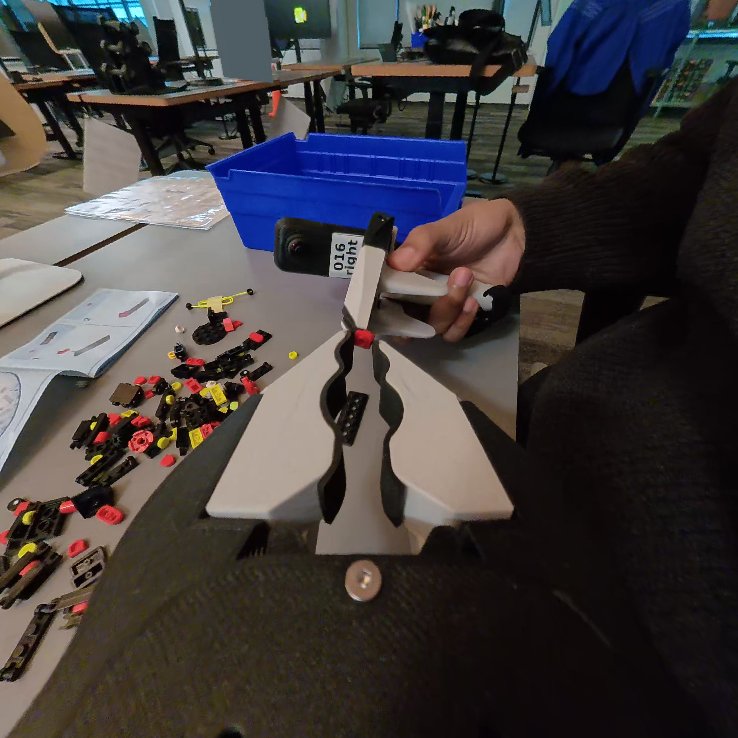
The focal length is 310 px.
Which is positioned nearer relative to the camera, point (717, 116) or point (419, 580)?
point (419, 580)

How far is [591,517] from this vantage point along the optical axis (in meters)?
0.143

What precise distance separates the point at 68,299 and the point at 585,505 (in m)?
0.524

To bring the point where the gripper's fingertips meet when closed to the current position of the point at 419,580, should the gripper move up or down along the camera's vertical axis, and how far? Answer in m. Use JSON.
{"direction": "down", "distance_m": 0.049}

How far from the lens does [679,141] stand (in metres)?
0.259

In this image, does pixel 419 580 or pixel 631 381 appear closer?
pixel 419 580

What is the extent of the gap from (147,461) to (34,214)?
349.3 cm

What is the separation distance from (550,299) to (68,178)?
171.79 inches

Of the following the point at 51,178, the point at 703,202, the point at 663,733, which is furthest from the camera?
the point at 51,178

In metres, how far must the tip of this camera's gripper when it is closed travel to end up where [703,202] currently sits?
0.204

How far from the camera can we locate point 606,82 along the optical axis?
167.9cm

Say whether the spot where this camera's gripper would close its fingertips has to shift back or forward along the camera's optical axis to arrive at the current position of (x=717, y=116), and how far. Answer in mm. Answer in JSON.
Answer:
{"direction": "forward", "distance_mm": 78}

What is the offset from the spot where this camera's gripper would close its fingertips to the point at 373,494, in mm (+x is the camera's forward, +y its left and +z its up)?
(49, -3, -96)

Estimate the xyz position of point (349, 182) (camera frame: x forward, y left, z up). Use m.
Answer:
(0.324, 0.020, 0.195)

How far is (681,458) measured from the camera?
0.135 metres

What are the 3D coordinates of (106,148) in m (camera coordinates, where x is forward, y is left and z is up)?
(1.987, 1.686, 1.412)

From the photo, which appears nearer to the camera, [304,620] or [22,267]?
[304,620]

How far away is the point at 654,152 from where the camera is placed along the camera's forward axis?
0.268m

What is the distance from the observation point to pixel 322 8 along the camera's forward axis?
4261mm

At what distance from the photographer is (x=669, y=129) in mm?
3595

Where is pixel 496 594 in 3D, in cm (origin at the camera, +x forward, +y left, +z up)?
(4.9, -2.0, -3.5)

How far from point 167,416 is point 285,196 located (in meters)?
0.272

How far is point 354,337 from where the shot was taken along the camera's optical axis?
0.150m

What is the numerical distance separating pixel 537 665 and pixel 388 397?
0.237 ft

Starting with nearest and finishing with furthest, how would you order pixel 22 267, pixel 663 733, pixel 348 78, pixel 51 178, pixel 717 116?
pixel 663 733, pixel 717 116, pixel 22 267, pixel 51 178, pixel 348 78

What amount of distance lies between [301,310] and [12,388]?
237mm

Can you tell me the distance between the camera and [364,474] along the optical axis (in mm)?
212
